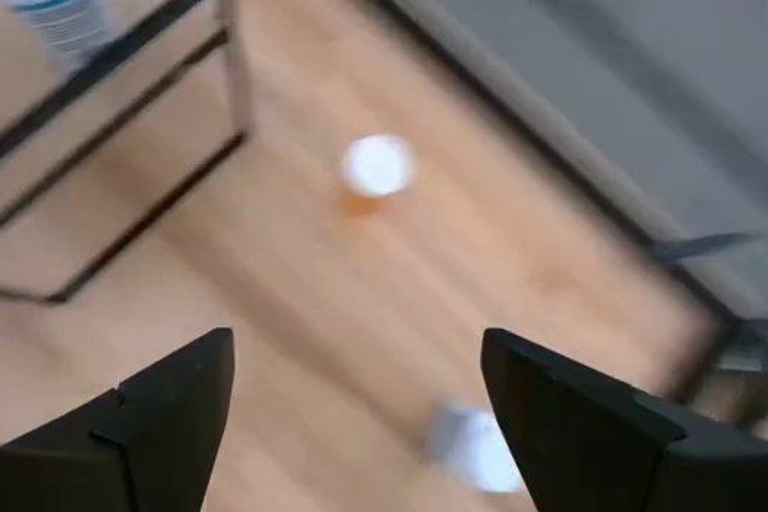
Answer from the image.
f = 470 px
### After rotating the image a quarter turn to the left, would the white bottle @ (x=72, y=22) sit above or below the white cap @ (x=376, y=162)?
below

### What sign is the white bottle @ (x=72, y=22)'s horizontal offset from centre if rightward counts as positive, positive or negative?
negative

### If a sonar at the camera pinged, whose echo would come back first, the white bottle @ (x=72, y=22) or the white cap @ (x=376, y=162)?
the white bottle

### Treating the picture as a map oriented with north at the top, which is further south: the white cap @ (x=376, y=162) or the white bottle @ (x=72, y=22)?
the white cap

